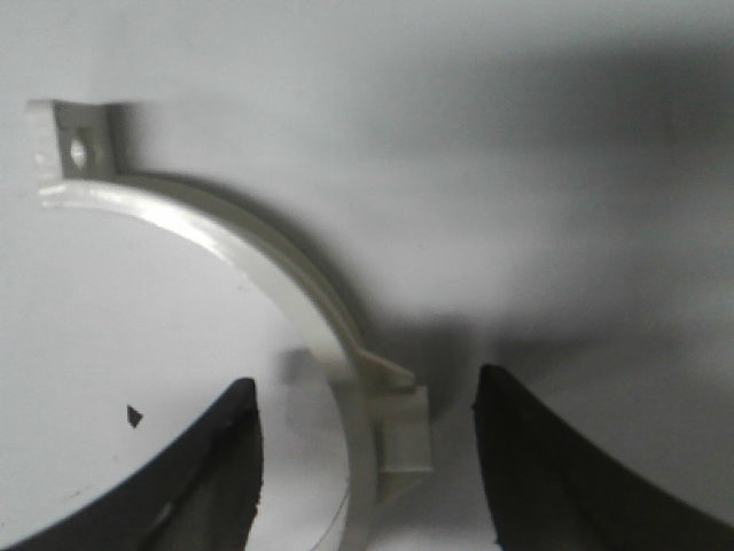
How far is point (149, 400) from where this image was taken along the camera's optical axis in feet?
0.474

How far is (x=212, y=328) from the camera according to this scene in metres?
0.140

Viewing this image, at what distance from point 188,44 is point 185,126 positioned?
0.018 meters

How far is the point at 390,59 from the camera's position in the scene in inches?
4.97

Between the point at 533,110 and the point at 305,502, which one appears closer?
the point at 533,110

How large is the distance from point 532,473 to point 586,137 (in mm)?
77

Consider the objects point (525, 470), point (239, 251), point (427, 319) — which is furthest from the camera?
point (427, 319)

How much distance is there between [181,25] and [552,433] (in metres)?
0.113

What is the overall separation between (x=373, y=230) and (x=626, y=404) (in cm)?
7.4

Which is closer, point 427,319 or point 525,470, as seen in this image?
point 525,470

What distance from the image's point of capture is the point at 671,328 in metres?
0.133

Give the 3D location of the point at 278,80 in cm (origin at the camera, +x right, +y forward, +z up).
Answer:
(-1.9, 12.8, 4.1)

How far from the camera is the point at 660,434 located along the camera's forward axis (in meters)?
0.137

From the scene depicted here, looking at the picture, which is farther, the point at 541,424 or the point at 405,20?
the point at 405,20

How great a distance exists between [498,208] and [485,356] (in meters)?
0.036

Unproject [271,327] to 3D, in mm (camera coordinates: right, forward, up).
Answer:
(-23, 139, -16)

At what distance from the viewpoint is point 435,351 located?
137 mm

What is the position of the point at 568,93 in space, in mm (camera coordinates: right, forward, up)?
(45, 125, 37)

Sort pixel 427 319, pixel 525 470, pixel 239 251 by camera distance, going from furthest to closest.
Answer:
1. pixel 427 319
2. pixel 239 251
3. pixel 525 470

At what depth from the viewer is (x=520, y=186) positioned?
129mm

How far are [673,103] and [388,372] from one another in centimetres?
8.6

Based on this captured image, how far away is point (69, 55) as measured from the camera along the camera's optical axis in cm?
13.1

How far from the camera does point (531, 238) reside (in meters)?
0.131
